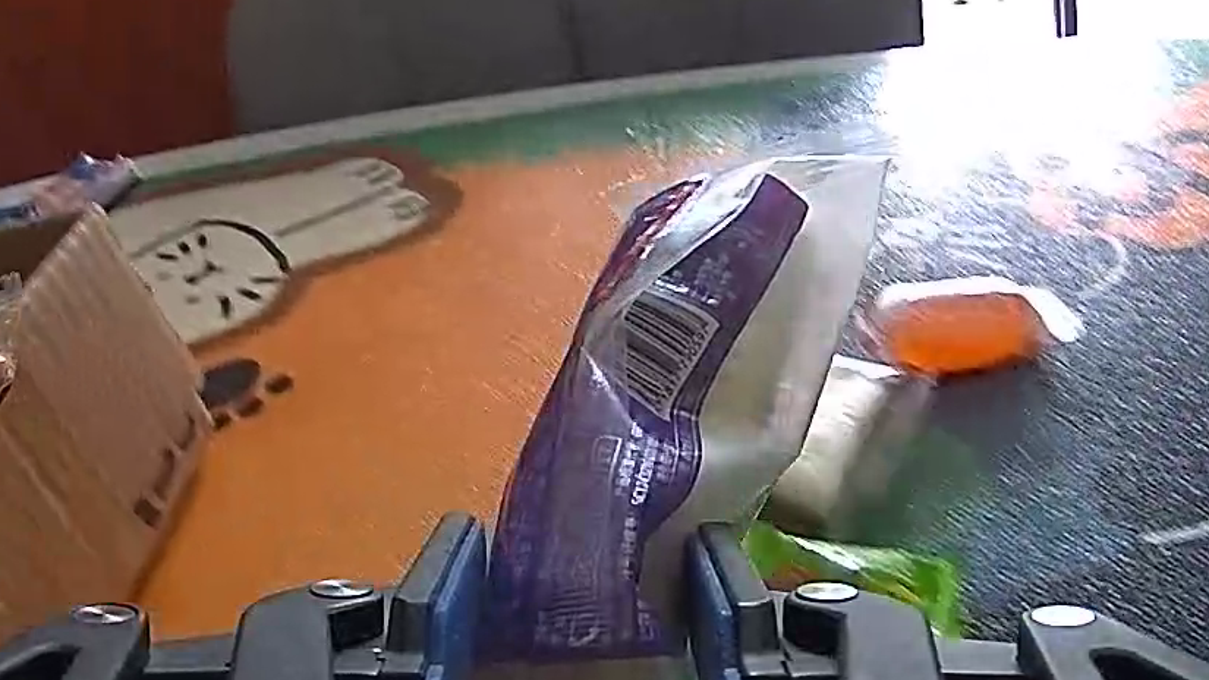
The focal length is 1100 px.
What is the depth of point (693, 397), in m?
0.138
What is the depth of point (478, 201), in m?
0.500
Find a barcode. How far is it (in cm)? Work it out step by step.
Location: (663, 334)
Edge pixels: (628, 392), (681, 300)
Size in pixels = sqrt((681 - 628)^2 + (392 - 300)^2) = 106 px
Actual size: about 1.4 cm
Depth = focal length * actual size / size in pixels = 1100 * 1.4 / 106 = 14.5 cm
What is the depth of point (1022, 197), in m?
0.408
